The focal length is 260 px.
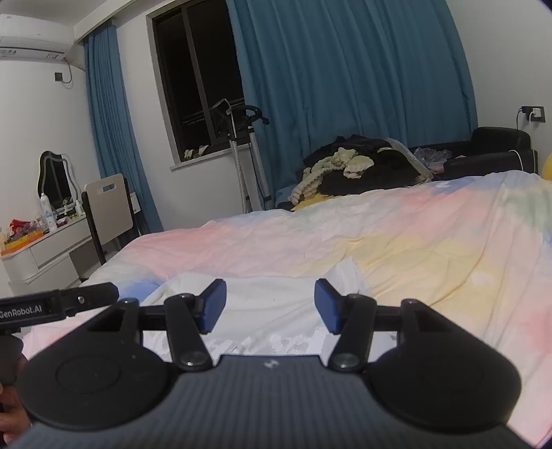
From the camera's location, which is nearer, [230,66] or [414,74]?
[414,74]

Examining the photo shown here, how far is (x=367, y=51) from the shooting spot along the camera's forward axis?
1352 millimetres

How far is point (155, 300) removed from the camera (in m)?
0.394

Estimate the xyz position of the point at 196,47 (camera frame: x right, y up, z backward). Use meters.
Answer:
(-0.577, 1.390, -1.630)

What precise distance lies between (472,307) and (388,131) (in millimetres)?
1561

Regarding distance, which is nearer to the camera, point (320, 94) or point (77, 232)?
point (77, 232)

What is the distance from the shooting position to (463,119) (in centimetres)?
139.2

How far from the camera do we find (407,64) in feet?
4.357

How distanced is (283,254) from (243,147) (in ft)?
3.949

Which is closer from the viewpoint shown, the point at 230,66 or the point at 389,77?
the point at 389,77

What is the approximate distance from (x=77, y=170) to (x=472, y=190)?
2.331 metres

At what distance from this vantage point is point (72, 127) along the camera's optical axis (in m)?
1.511

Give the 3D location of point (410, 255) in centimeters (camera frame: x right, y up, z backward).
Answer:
(25.0, -5.6, -40.7)

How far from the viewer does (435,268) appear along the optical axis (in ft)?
1.137

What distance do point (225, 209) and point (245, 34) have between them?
1296 millimetres

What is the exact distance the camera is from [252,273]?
1.600ft

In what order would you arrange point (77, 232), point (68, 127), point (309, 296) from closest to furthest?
1. point (309, 296)
2. point (77, 232)
3. point (68, 127)

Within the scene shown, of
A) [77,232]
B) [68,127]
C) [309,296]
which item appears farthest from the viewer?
[68,127]

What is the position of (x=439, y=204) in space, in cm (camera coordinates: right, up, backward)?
(40.5, 4.4, -51.8)

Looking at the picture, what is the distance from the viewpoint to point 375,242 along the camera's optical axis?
1.588 ft

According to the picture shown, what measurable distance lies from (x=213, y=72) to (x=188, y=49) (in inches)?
13.43

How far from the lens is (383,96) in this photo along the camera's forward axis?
57.22 inches

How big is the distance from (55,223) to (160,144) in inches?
41.16
